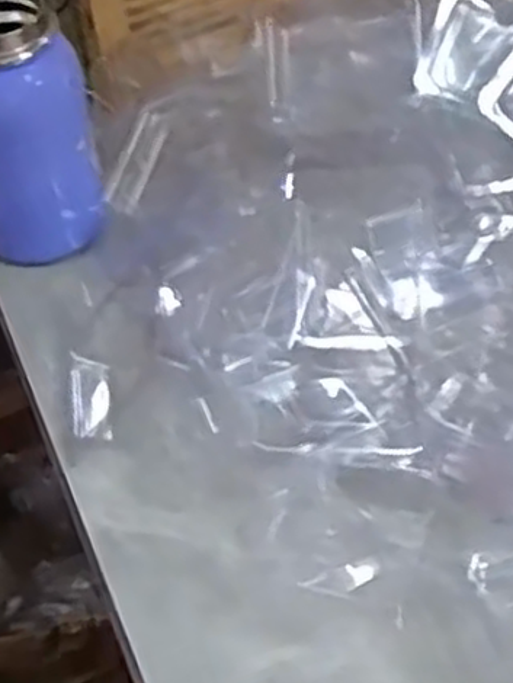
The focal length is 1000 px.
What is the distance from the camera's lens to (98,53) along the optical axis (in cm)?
63.1

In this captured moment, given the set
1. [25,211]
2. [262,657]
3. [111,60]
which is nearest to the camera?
[262,657]

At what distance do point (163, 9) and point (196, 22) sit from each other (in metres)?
0.03

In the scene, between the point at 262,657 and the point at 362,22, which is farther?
the point at 362,22

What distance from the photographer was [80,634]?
0.73m

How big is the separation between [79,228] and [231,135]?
0.10 metres

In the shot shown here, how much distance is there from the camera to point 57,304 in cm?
53.4

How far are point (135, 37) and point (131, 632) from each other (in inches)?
14.89

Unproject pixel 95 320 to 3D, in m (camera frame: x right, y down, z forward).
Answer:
(-0.084, -0.011, 0.515)

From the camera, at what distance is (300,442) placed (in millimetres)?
473

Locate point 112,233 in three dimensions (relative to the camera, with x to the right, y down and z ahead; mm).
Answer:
(-82, -62, 563)

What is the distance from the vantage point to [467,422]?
46.7 cm

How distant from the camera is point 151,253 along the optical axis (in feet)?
1.76

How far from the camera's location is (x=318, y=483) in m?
0.46

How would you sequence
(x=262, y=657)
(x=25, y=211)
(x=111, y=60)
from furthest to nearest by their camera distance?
(x=111, y=60)
(x=25, y=211)
(x=262, y=657)

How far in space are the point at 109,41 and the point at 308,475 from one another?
324mm

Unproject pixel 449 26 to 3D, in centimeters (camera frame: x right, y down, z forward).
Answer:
(10.6, -17.3, 54.4)

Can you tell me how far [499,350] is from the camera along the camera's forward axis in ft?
1.59

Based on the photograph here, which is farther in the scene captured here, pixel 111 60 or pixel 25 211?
pixel 111 60

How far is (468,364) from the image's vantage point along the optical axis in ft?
1.59

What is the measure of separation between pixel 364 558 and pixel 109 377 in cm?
15.5

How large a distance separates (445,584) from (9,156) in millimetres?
302
